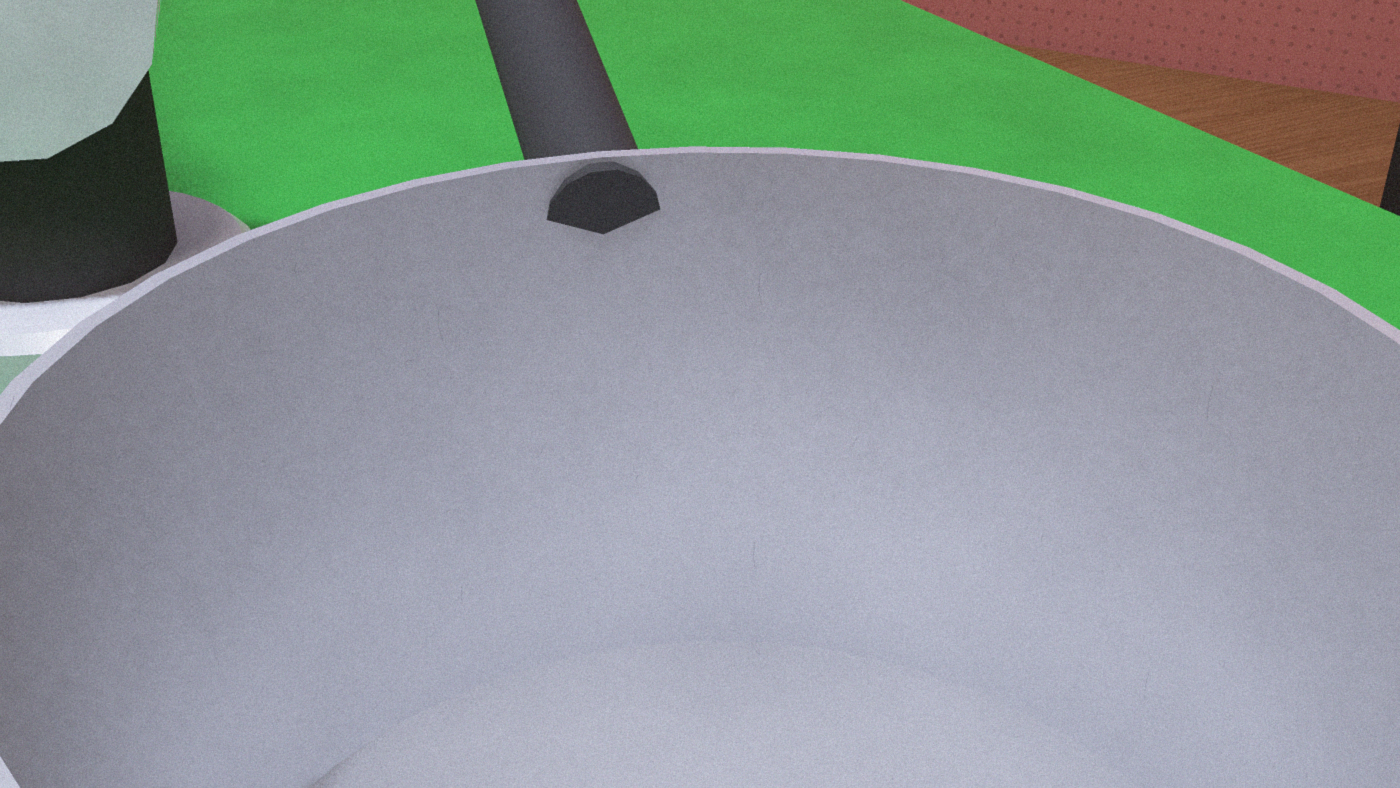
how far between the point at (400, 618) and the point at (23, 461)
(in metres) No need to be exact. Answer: 0.11 m
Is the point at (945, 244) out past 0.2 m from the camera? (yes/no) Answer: Yes
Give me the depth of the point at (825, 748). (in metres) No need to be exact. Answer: 0.31 m
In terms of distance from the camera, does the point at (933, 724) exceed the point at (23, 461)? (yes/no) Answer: Yes
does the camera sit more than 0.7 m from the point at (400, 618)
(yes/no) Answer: No
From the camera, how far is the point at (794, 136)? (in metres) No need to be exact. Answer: 0.62 m
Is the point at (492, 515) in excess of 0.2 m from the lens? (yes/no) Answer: Yes
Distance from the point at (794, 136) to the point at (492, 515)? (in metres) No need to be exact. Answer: 0.34 m
